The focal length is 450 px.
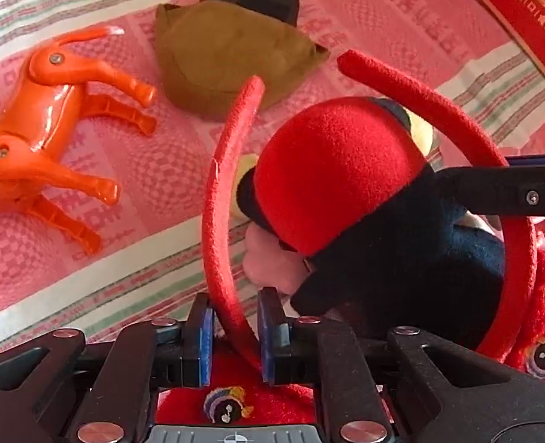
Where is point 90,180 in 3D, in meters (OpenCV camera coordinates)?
(-0.086, -0.019, 0.200)

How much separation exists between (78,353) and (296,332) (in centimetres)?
5.2

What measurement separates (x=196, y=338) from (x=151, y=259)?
0.15 meters

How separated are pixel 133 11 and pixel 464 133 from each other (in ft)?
0.87

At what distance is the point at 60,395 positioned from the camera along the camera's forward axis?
7.0cm

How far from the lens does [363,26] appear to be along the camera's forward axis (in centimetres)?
34.2

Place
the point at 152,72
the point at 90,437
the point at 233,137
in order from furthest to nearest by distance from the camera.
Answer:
the point at 152,72
the point at 233,137
the point at 90,437

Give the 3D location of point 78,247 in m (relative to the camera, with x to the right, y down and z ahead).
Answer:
(-0.110, 0.016, 0.238)

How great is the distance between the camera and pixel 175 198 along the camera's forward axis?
26.1 centimetres

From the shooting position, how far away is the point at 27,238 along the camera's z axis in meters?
0.23

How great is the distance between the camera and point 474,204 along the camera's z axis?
15.8 cm

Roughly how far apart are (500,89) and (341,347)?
342 millimetres

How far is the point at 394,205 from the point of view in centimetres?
17.0

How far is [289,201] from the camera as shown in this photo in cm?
18.4

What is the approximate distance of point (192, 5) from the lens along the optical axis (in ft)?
0.97

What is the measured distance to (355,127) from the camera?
0.17 m

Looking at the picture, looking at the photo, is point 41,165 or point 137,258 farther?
point 137,258

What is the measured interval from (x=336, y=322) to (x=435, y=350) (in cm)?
2.7

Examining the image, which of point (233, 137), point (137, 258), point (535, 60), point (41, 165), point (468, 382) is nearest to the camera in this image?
point (468, 382)

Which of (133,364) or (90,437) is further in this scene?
(133,364)

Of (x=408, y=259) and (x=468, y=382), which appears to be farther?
(x=408, y=259)

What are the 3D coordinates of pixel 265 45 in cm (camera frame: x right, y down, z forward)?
(-0.4, -11.6, 28.1)

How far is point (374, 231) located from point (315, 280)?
34 mm
